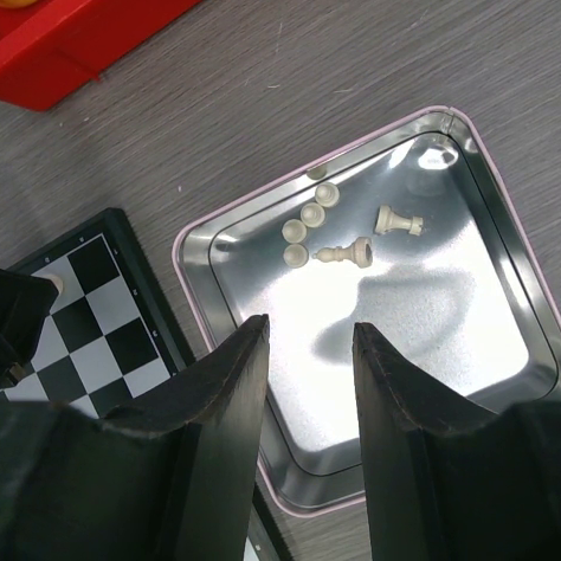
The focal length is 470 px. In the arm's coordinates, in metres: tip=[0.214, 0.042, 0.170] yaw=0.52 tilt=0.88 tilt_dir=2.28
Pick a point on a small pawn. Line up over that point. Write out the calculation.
Small pawn: pixel (356, 252)
Spot straight below the gripper: (367, 299)
Offset right in the image ≈ -0.005 m
Offset up in the image ≈ 0.029 m
Image right, in the arm's axes = (cos(yaw), sin(yaw)) = (cos(0.52), sin(0.52)) = (0.868, 0.497)
Image up, in the arm's axes = (-sin(yaw), cos(yaw)) = (-0.497, 0.868)
Move = offset right · image right + offset up · image up = -0.005 · (0.868, 0.497) + 0.029 · (-0.497, 0.868) = (-0.019, 0.023) m
Goal = tip + move = (0.214, 0.042) + (-0.019, 0.023) = (0.195, 0.065) m
Distance to move = √((-0.019)² + 0.023²) = 0.030 m
Lined up already (within 0.02 m)? 0.030 ≥ 0.02, so no
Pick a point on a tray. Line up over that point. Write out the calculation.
Tray: pixel (456, 294)
Spot straight below the gripper: (367, 299)
Offset right in the image ≈ 0.055 m
Offset up in the image ≈ 0.004 m
Image right, in the arm's axes = (cos(yaw), sin(yaw)) = (cos(0.52), sin(0.52)) = (0.868, 0.497)
Image up, in the arm's axes = (-sin(yaw), cos(yaw)) = (-0.497, 0.868)
Move = offset right · image right + offset up · image up = 0.055 · (0.868, 0.497) + 0.004 · (-0.497, 0.868) = (0.046, 0.031) m
Goal = tip + move = (0.214, 0.042) + (0.046, 0.031) = (0.260, 0.073) m
Distance to move = √(0.046² + 0.031²) = 0.055 m
Lined up already (within 0.02 m)? 0.055 ≥ 0.02, so no
